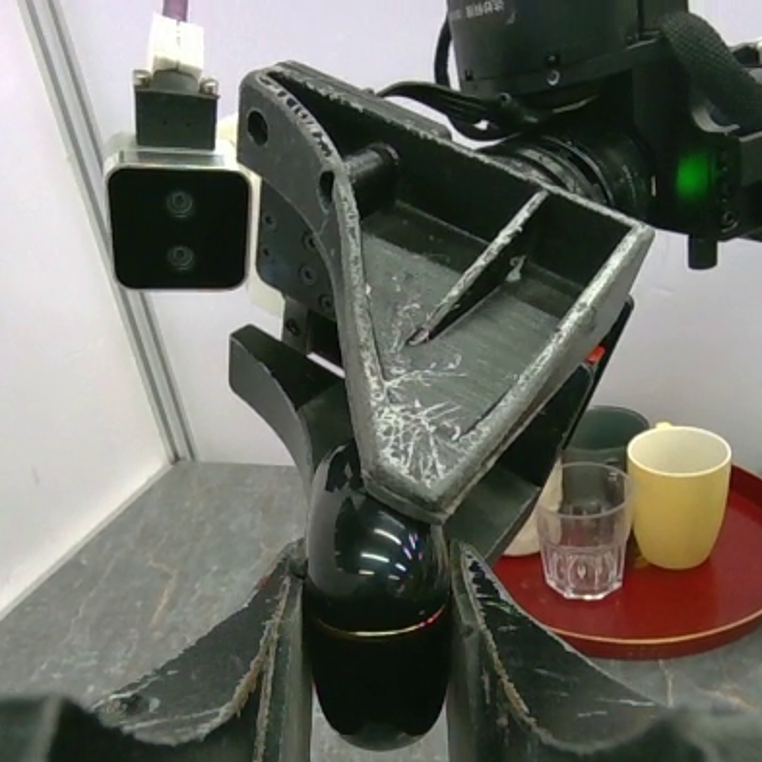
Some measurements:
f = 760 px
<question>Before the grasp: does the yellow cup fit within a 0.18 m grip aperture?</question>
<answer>Yes</answer>
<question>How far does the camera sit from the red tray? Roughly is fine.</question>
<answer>0.60 m</answer>
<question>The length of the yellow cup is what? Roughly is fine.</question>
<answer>0.12 m</answer>
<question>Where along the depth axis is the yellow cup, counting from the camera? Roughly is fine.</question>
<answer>0.63 m</answer>
